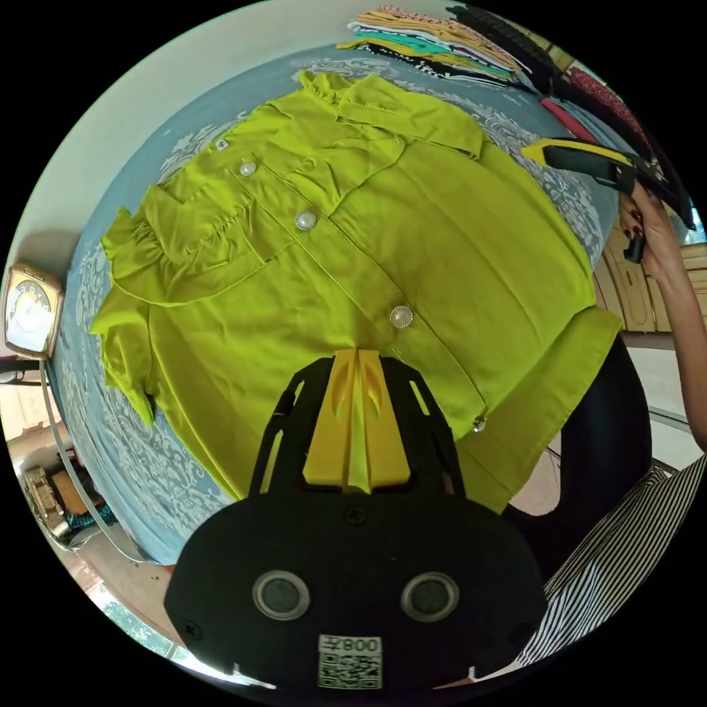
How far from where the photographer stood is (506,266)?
0.119 m

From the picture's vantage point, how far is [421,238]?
12.0 cm

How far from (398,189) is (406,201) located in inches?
0.46

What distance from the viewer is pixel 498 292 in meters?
0.122

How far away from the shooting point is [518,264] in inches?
4.66

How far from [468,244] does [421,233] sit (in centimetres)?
3.5

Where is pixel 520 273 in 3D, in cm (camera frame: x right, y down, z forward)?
(12.5, -6.7, 11.9)

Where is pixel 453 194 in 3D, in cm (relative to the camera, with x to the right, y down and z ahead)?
(7.2, -12.3, 11.3)

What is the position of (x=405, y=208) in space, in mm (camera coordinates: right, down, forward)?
(34, -105, 117)

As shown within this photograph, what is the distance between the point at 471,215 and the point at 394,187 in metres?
0.060

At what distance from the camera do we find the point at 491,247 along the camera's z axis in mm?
117

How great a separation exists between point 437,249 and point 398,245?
0.027m

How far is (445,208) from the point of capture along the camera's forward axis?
4.53 inches

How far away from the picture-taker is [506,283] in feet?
0.396

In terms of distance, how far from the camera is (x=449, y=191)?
113 mm

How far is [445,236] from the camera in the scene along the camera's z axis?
0.118m
